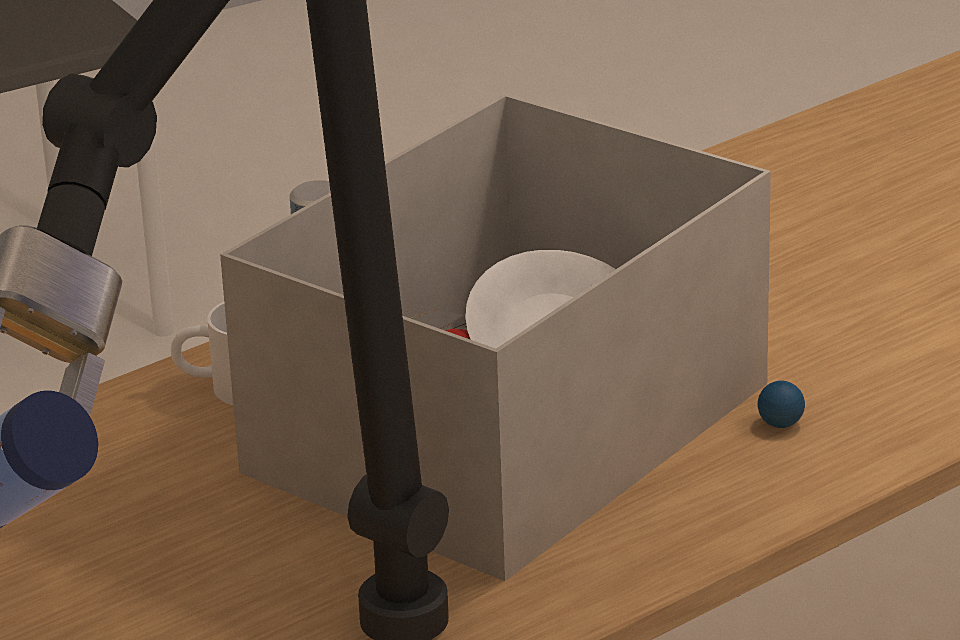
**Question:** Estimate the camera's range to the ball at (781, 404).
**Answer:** 8.4 feet

